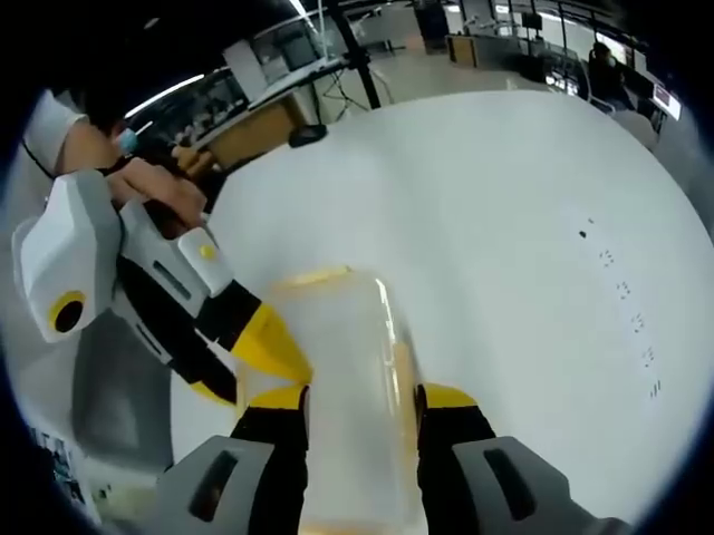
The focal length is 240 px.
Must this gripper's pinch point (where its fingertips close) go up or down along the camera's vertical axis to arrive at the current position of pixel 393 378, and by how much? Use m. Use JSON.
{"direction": "down", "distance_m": 0.032}

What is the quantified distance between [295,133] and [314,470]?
2.018 feet

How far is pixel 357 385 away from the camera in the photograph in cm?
18.9

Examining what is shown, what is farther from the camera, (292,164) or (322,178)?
(292,164)

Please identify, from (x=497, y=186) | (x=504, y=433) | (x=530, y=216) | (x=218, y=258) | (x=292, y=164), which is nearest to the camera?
(x=218, y=258)

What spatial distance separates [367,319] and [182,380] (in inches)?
11.37

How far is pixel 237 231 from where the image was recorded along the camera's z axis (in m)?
0.375

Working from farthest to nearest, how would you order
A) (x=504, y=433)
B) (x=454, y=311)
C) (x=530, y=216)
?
(x=530, y=216)
(x=454, y=311)
(x=504, y=433)

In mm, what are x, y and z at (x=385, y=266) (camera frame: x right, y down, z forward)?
(26, -7, 244)

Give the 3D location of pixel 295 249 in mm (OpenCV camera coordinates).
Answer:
(-86, -33, 300)

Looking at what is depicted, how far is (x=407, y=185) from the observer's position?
0.300 meters

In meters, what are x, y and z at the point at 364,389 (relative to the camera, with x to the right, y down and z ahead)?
(0.003, 0.099, 0.184)

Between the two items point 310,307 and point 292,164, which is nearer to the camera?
point 310,307

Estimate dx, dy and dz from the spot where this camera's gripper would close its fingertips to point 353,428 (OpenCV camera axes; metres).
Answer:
(-0.018, 0.076, 0.042)

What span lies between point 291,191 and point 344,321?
26.8 cm

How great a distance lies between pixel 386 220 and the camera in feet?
0.909

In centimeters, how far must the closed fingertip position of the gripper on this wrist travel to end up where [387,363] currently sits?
6.9

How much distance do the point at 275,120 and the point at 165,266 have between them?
179.9cm

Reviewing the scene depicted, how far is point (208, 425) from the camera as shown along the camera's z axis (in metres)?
0.199

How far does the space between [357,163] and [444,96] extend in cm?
37.0

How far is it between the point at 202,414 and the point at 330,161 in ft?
1.490

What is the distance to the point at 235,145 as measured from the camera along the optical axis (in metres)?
1.456

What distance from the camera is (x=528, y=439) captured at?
117 millimetres

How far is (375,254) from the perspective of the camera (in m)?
0.256

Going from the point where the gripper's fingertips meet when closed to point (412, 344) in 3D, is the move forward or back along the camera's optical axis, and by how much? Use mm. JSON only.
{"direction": "forward", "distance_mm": 67}

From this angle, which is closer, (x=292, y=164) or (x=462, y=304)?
(x=462, y=304)

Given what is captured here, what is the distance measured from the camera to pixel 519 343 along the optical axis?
0.533 feet
